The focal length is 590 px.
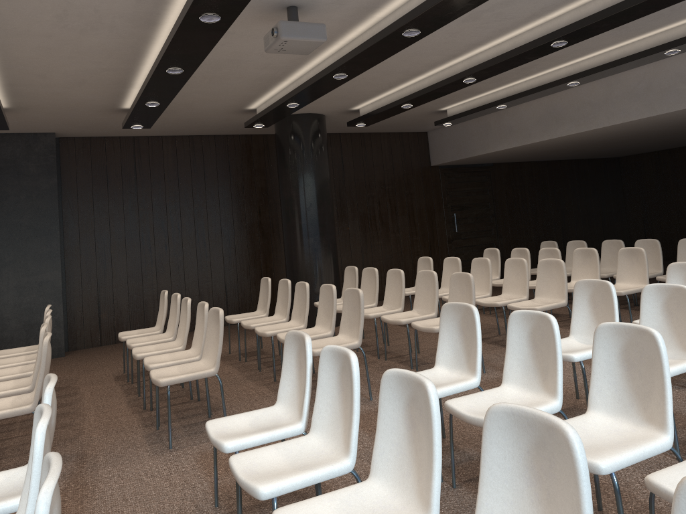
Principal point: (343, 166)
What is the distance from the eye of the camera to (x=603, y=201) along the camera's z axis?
1371 centimetres

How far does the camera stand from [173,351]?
17.7ft

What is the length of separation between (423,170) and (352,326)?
6.73 meters

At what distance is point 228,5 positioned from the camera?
3.74m

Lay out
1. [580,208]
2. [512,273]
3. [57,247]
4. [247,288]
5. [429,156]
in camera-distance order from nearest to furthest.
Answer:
[512,273], [57,247], [247,288], [429,156], [580,208]

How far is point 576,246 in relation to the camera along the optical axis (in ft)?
29.3

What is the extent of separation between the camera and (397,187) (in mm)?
11303

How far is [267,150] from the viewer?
10240 millimetres

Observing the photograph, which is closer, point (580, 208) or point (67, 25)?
point (67, 25)

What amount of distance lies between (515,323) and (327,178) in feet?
18.5

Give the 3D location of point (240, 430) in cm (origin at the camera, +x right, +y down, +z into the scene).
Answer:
(-54, 138, 307)

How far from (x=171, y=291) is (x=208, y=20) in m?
6.34

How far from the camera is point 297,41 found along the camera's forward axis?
434 cm

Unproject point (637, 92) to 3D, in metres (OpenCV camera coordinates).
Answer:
(3.79, -0.95, 7.55)

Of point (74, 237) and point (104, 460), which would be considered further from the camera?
point (74, 237)

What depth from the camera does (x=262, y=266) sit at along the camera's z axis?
9937mm

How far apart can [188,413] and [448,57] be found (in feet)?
14.1

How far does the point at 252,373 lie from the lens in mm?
6187

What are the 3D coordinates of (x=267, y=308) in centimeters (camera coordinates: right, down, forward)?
(-91, 172, 708)

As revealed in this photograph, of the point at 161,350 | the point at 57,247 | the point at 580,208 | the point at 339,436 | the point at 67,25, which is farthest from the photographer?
the point at 580,208

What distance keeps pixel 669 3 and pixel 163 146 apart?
7395 millimetres

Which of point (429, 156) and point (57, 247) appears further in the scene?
point (429, 156)

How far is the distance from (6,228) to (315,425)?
22.5ft
